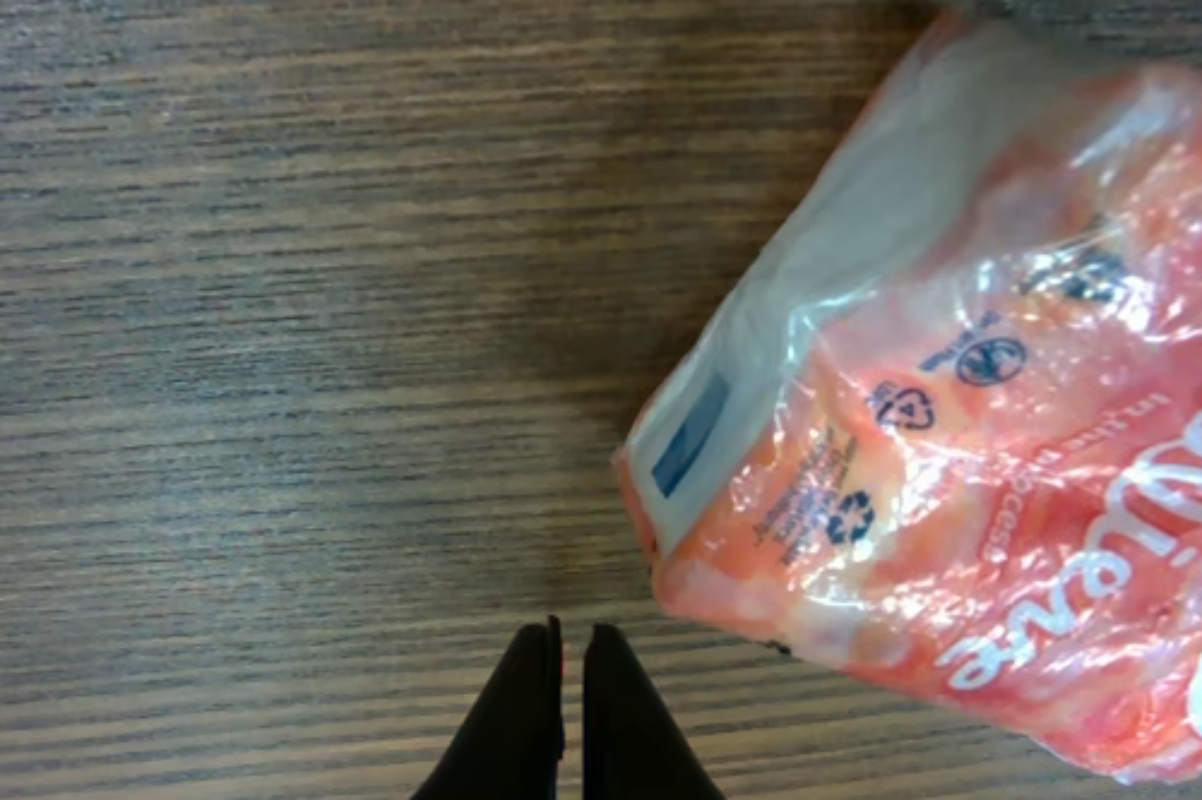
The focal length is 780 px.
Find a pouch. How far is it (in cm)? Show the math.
Location: (1013, 402)
Endpoints: (934, 700), (1171, 65)
Apparent span = sqrt((1171 - 934)**2 + (700 - 65)**2) = 678 px
Actual span ~ 5.3 cm
Distance = focal length * actual span / apparent span = 780 * 5.3 / 678 = 6.1 cm
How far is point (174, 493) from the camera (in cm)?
9.0
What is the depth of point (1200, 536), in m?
0.062
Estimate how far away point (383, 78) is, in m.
0.067
